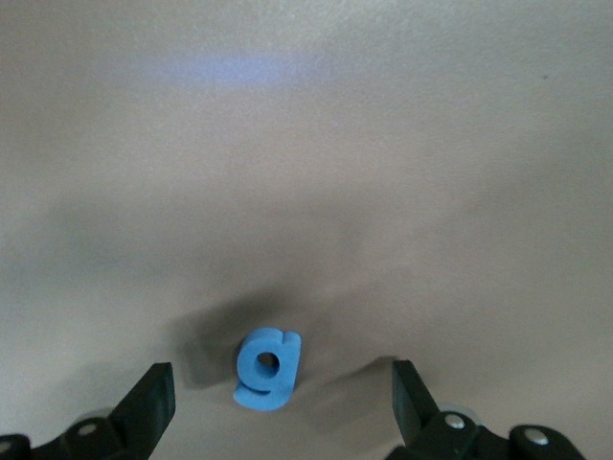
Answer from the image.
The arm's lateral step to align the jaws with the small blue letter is 0.006 meters to the left.
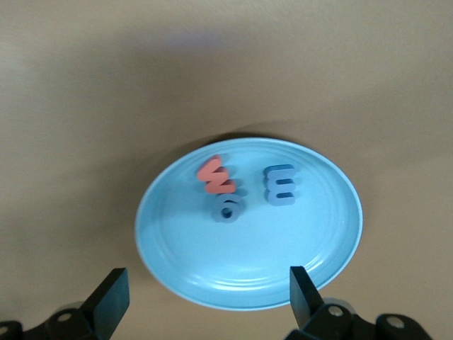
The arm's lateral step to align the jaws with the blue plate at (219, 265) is 0.003 meters to the right.
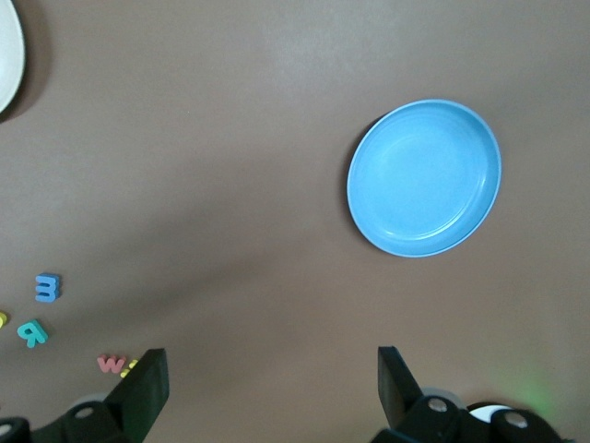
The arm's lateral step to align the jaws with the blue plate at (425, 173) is 0.179 meters to the right.
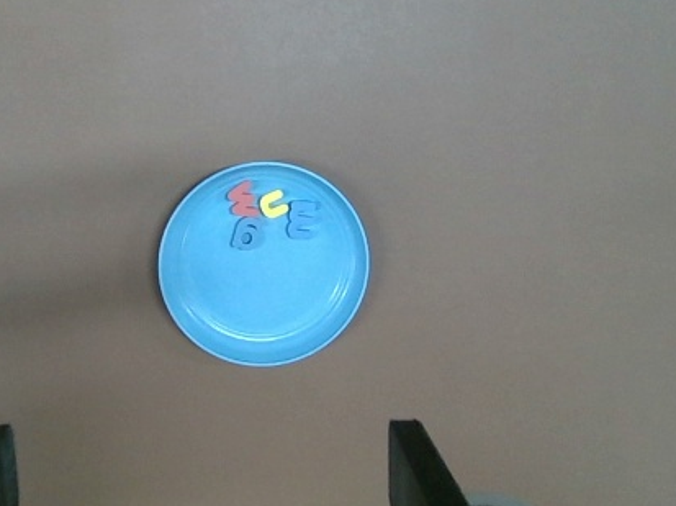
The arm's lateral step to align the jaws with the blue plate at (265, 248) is 0.034 meters to the right.
